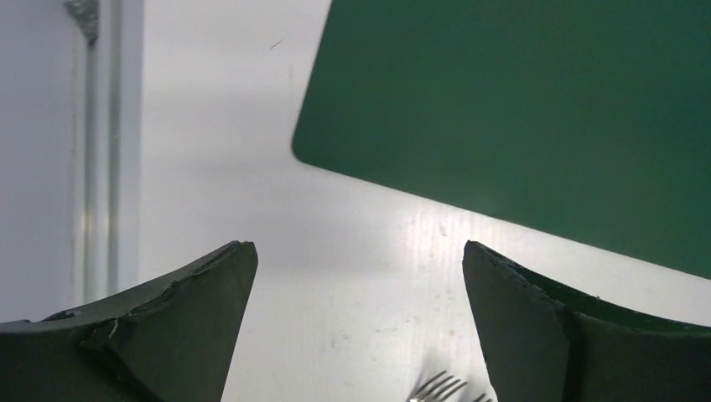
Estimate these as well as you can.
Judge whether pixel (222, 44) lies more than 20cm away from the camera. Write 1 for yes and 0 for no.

1

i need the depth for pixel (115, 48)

about 30.0cm

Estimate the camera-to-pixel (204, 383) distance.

about 10.5cm

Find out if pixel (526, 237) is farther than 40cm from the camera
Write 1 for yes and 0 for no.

0

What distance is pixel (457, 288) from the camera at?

about 30.1cm

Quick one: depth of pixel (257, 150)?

about 29.2cm

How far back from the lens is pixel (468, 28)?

about 29.3cm

